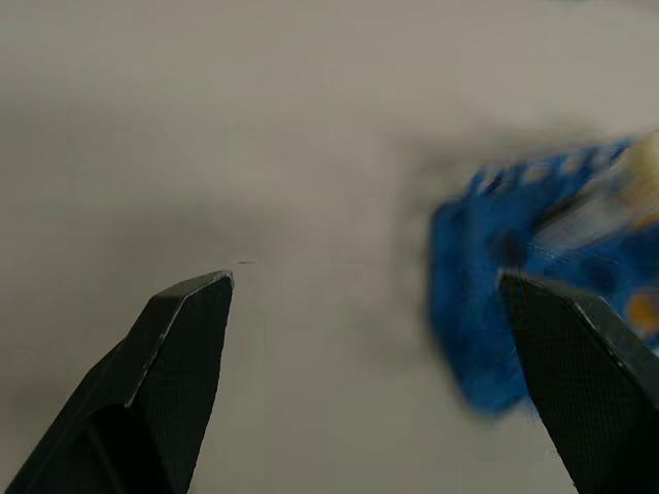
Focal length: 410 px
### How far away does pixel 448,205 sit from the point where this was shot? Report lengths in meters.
0.264

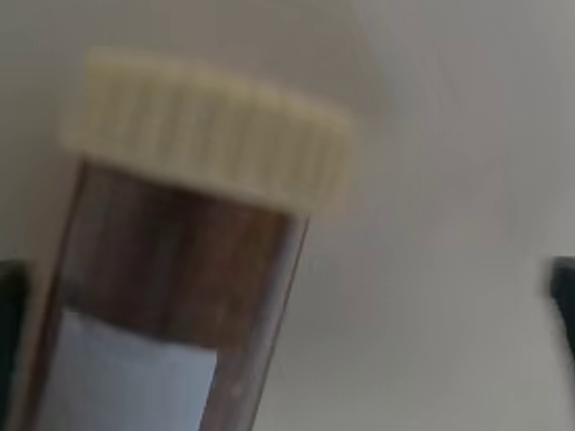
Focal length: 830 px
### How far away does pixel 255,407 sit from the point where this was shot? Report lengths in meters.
0.101

